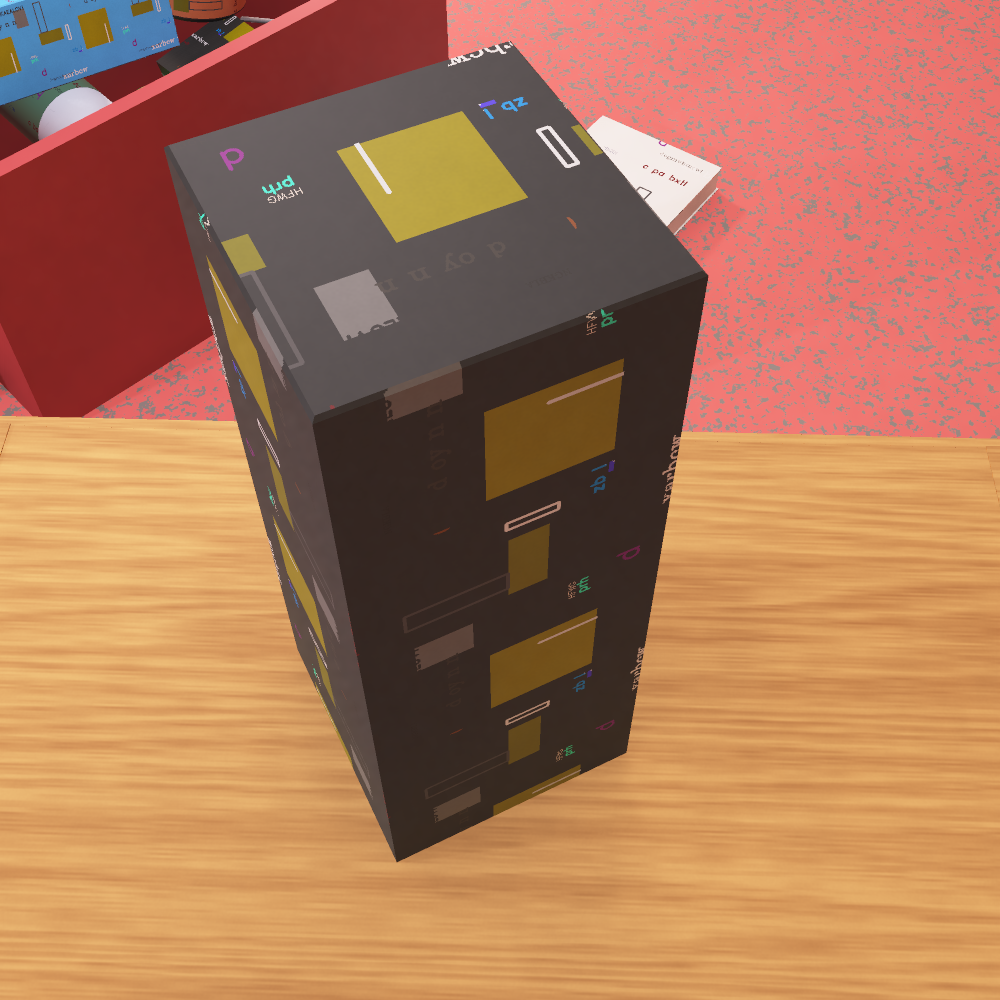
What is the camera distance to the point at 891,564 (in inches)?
15.69

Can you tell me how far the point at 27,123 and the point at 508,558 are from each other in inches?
33.30

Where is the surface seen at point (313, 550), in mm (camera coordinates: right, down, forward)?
(-36, 10, 253)

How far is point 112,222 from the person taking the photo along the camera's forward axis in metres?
0.871

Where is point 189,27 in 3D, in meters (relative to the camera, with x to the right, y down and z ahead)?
(-0.282, -0.429, 1.176)

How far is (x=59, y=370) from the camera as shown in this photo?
0.917 meters

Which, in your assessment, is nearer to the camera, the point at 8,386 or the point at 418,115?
the point at 418,115

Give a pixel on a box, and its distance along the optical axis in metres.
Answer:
[451, 419], 0.210 metres

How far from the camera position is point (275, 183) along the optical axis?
8.89 inches

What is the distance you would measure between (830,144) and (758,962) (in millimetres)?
945

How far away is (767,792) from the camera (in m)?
0.355

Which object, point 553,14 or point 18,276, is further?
point 553,14

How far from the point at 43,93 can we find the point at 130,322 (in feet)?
0.605

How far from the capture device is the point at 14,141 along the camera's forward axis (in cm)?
111.8

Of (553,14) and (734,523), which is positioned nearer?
(734,523)

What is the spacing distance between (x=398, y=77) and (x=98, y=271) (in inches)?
27.47

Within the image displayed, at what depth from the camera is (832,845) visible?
13.63 inches

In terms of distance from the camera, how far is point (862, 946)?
33.0cm
